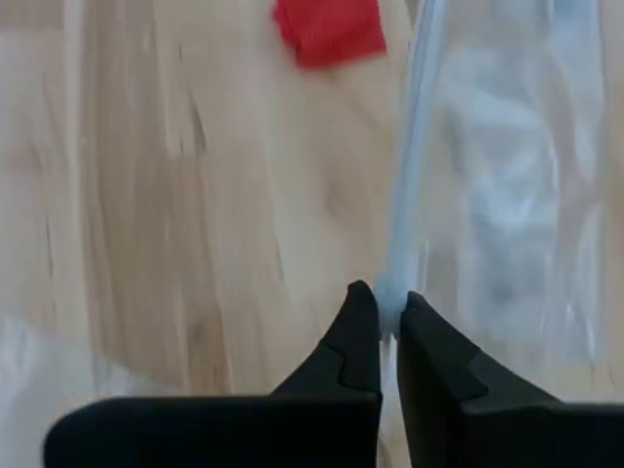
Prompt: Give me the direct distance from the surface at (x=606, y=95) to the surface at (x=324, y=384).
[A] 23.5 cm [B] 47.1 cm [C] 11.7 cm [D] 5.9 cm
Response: A

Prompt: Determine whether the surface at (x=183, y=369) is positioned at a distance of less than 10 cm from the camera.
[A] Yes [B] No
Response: B

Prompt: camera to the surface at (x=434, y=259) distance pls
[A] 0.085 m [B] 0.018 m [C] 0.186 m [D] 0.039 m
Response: C

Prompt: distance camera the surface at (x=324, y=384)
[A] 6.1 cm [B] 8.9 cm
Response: A

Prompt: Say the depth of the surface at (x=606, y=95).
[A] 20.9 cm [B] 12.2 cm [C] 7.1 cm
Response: A

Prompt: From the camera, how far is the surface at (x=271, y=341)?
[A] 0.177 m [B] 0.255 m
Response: A

